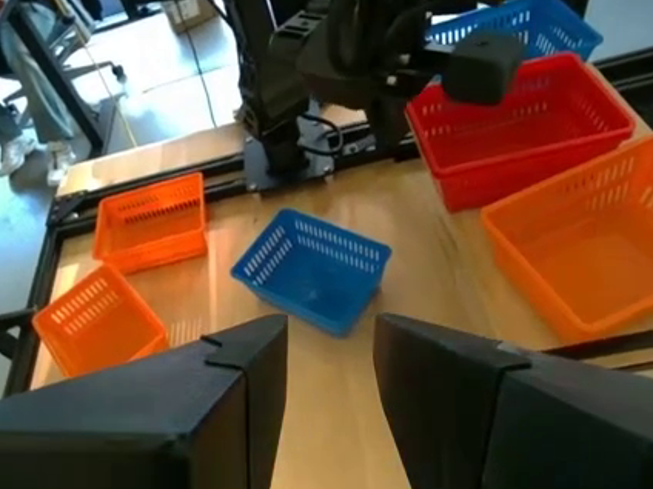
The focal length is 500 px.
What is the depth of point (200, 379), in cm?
6.2
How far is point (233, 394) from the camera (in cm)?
5.8
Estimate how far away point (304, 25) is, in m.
0.405
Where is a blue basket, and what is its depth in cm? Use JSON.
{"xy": [308, 265], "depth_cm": 63.8}
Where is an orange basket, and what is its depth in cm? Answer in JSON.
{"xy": [100, 329], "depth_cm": 65.2}
